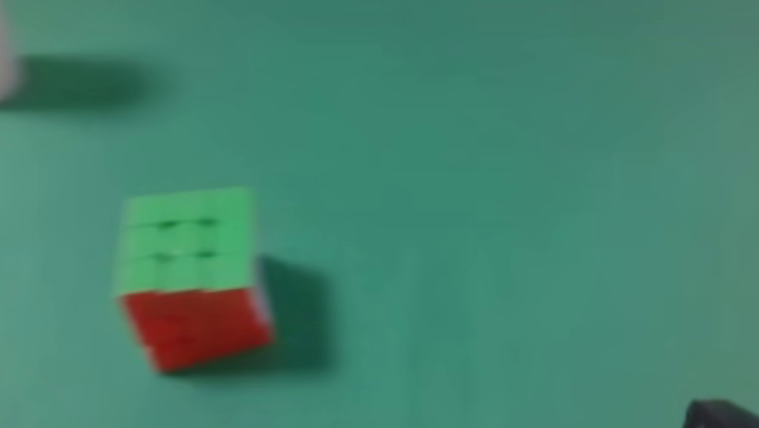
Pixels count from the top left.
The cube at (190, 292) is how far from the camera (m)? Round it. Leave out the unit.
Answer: 0.38
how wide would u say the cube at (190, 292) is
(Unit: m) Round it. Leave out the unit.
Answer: 0.06
